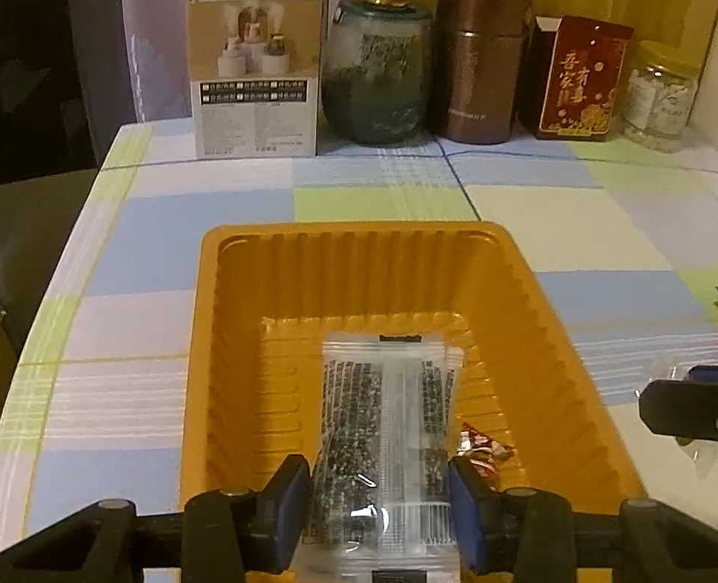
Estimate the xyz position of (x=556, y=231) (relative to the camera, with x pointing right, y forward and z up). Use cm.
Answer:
(18.9, 50.9, 6.0)

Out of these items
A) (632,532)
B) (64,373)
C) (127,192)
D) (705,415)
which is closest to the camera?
(632,532)

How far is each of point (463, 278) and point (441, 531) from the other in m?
0.284

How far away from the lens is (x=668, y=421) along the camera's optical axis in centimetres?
16.0

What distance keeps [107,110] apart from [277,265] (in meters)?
0.595

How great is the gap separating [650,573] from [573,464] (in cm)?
22.5

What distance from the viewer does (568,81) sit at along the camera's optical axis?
2.005 ft

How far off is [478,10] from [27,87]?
2.003 ft

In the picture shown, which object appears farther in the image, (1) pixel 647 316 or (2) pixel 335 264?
(1) pixel 647 316

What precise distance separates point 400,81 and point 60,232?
0.597 metres

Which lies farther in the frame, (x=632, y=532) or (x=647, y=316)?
(x=647, y=316)

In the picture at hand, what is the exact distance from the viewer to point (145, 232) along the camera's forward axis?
1.570ft

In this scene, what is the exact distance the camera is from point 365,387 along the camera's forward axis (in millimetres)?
166

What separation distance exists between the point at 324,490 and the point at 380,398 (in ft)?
0.110

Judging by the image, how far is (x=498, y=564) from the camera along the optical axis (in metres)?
0.093

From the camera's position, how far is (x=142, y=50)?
4.453 feet

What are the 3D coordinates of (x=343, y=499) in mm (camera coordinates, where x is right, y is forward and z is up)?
(-5, 141, -55)

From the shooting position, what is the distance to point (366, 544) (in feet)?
0.435

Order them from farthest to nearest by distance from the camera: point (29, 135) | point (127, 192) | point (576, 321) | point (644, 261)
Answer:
point (29, 135), point (127, 192), point (644, 261), point (576, 321)

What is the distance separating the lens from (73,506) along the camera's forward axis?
0.892 feet

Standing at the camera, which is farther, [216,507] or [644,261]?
[644,261]

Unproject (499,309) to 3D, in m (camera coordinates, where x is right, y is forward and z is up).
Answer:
(0.094, 0.366, -0.011)

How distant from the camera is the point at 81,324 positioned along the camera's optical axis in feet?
1.265
